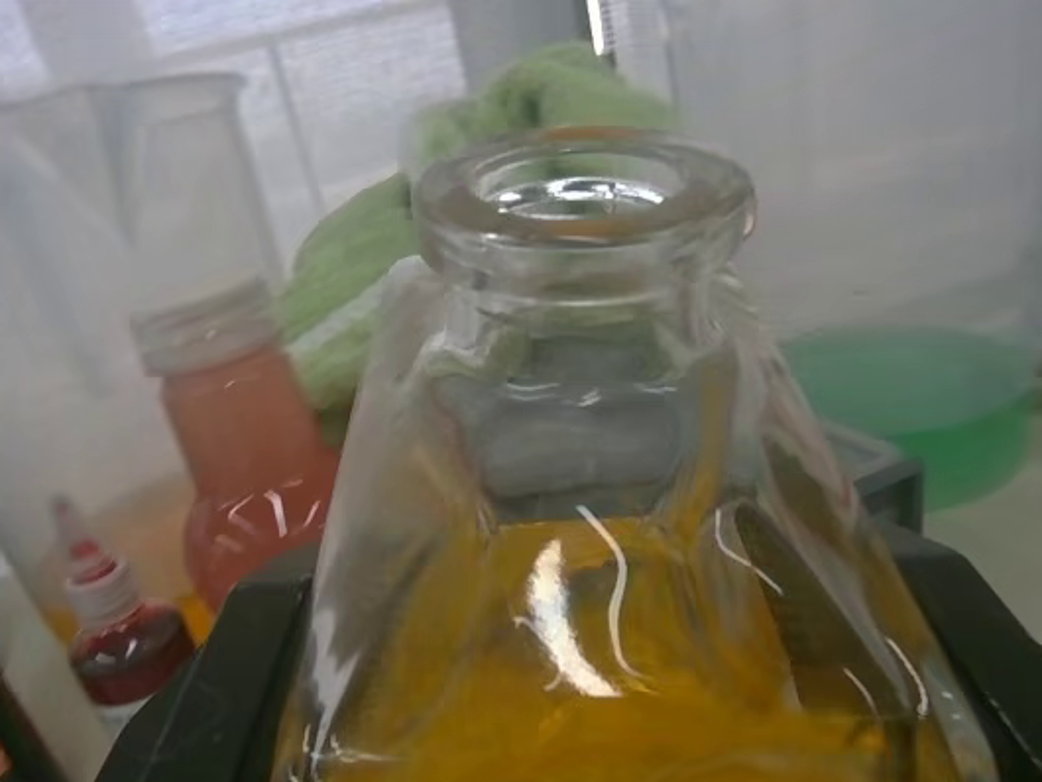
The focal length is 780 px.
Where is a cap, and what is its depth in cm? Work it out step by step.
Location: (203, 333)
Edges: (141, 349), (271, 311)
Apparent size = sqrt((271 - 141)**2 + (349 - 311)**2) = 135 px
Physical size ~ 3.7 cm
Depth = focal length * physical size / apparent size = 780 * 3.7 / 135 = 21.4 cm
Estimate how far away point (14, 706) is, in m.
0.291
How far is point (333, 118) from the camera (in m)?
0.593
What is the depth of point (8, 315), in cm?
27.6
